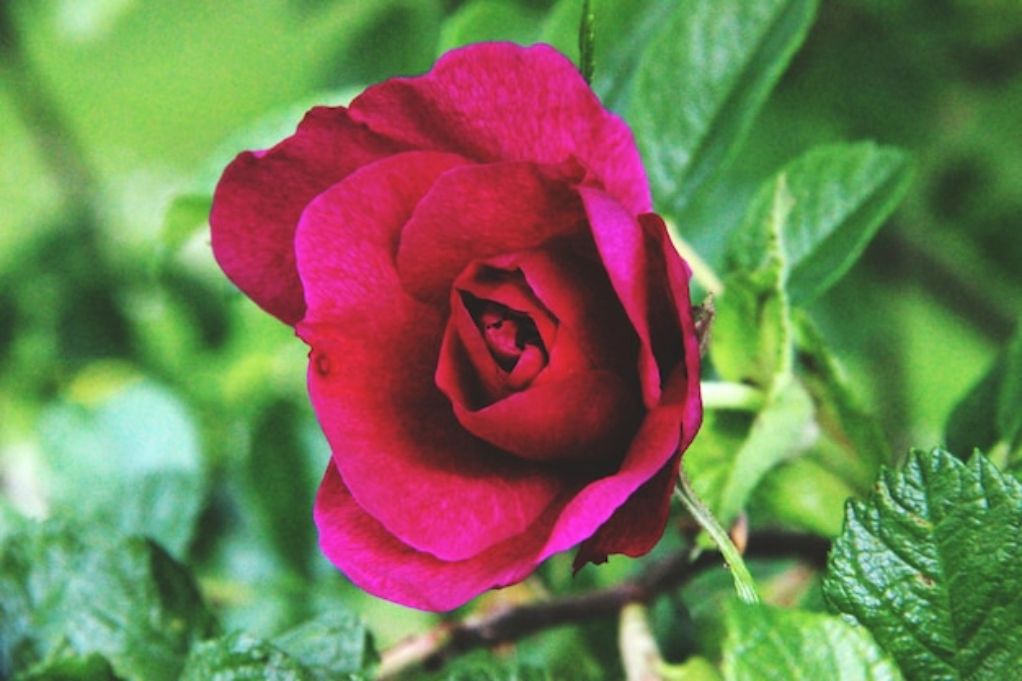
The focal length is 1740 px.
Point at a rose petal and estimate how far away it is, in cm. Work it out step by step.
Position in the image: (397, 378)
Endpoints: (335, 185), (462, 557)
Span in the image = sqrt((462 - 335)**2 + (557 - 185)**2) = 393 px
Actual span ~ 5.1 cm
Distance from the camera = focal length * actual span / span in the image = 1740 * 5.1 / 393 = 22.6 cm
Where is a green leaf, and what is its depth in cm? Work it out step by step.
Position in the image: (756, 312)
Endpoints: (743, 382), (782, 183)
Span in the image = sqrt((782 - 743)**2 + (382 - 183)**2) = 203 px
Actual span ~ 3.1 cm
Distance from the camera = focal length * actual span / span in the image = 1740 * 3.1 / 203 = 26.6 cm
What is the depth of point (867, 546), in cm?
22.8
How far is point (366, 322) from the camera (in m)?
0.229
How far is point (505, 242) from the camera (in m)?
0.228
